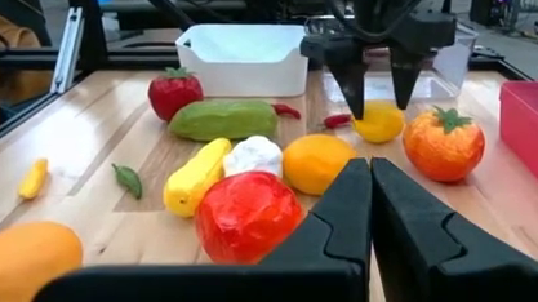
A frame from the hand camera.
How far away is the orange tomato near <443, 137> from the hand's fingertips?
31.0 centimeters.
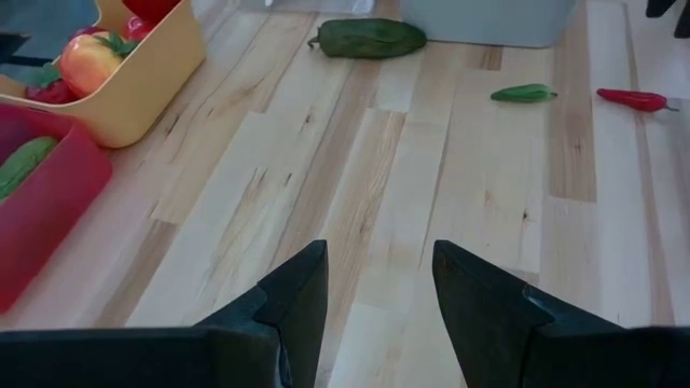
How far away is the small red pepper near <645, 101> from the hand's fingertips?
36.2 centimeters.
